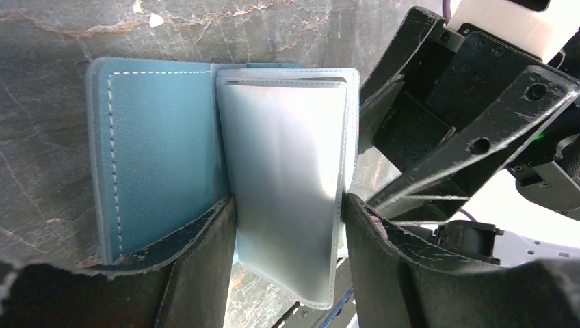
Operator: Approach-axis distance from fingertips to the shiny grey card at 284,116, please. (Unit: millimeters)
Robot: 12
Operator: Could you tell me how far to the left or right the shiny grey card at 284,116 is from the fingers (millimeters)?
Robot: left: 2
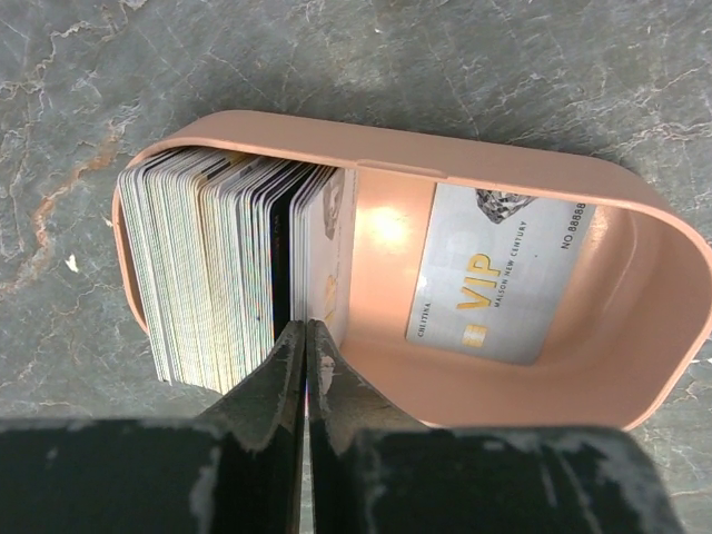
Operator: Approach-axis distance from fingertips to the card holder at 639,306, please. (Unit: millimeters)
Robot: 14
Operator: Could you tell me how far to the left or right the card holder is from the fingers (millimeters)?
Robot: right: 117
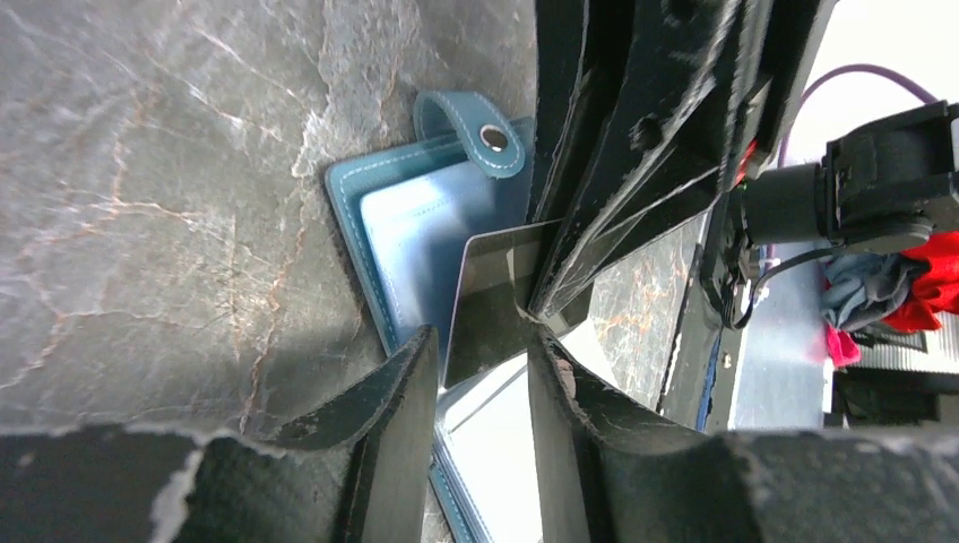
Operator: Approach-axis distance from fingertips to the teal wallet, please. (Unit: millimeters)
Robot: 38
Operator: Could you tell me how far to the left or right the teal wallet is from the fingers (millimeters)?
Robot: left: 15
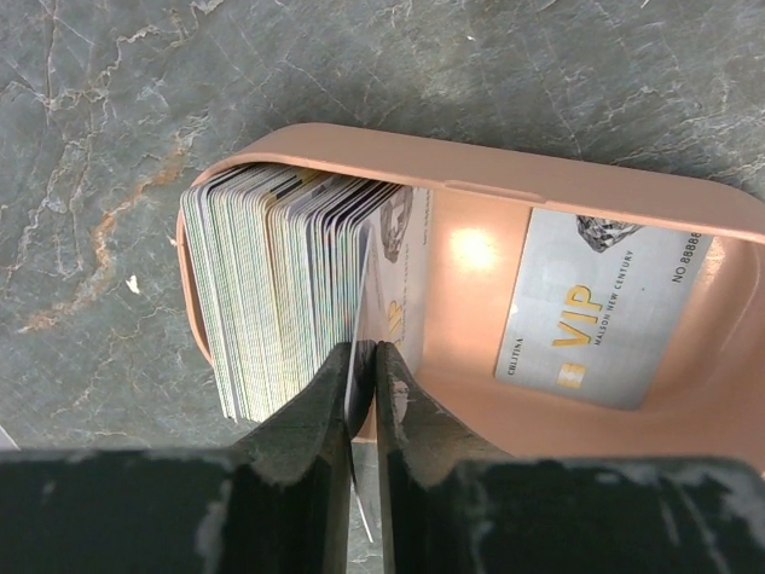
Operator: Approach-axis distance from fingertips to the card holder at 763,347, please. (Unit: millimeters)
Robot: 5
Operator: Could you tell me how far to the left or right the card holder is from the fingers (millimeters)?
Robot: right: 123
